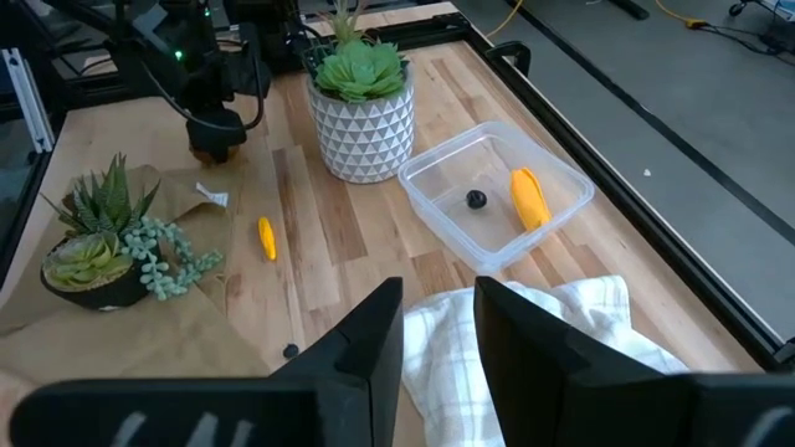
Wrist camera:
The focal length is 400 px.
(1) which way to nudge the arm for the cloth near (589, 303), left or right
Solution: Right.
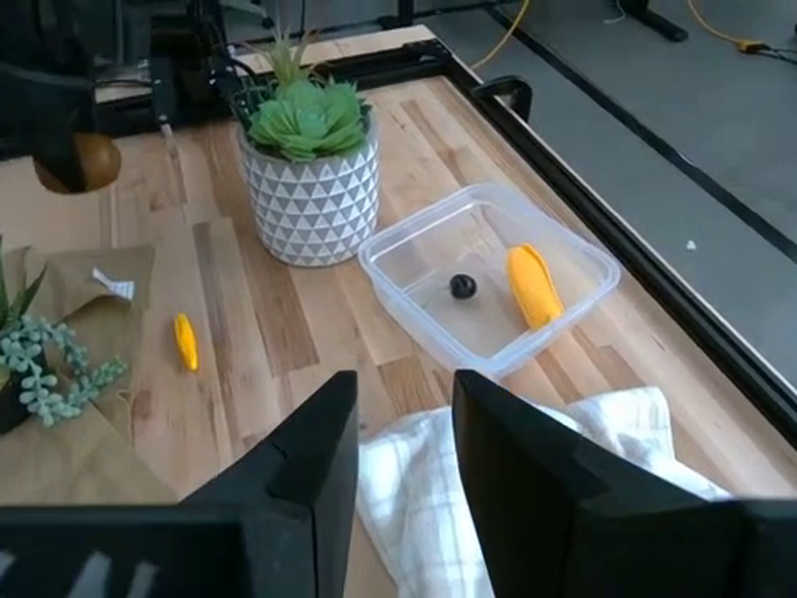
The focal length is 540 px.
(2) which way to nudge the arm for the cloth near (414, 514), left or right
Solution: Right.
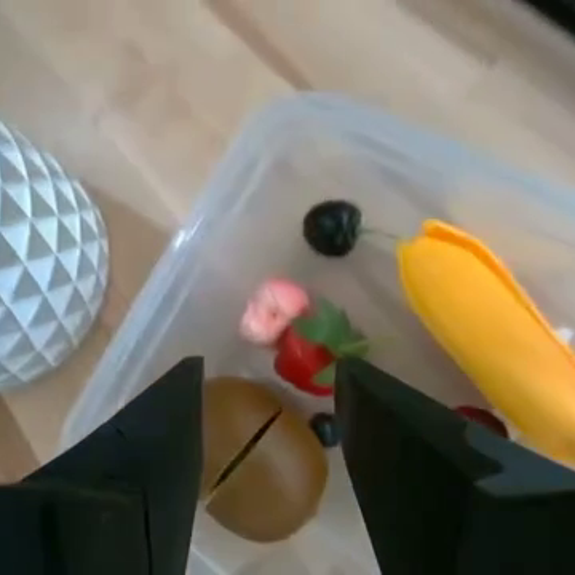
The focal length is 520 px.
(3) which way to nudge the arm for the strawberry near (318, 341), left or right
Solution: Right.
